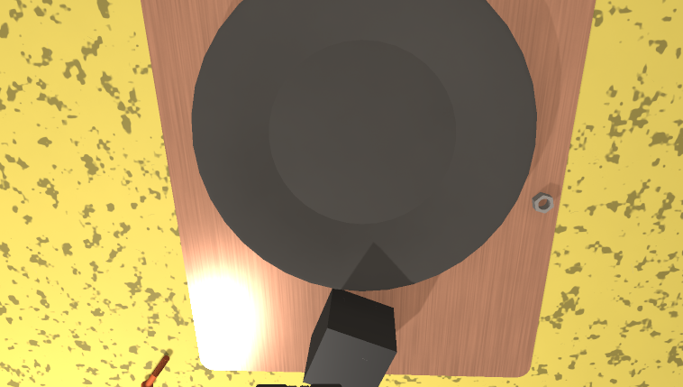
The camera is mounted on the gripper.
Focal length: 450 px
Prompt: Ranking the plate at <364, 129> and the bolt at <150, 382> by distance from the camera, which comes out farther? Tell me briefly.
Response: My answer is the bolt.

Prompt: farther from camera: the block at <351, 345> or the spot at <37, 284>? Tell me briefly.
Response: The spot at <37, 284> is further.

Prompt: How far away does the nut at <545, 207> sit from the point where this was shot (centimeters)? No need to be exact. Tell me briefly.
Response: Maybe 33cm.

